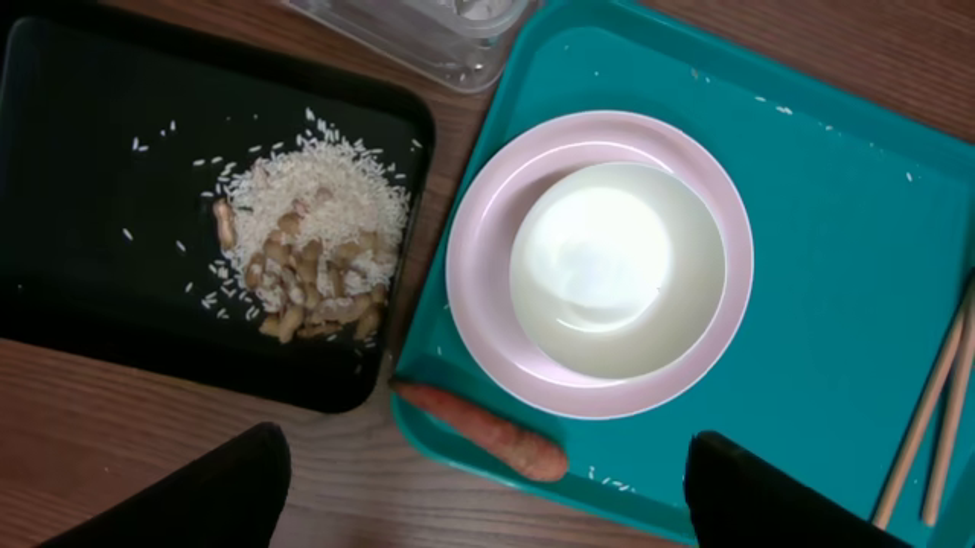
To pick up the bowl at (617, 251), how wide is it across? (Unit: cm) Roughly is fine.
13 centimeters
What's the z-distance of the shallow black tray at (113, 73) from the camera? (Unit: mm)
290 millimeters
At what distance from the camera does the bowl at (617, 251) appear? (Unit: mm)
308 millimeters
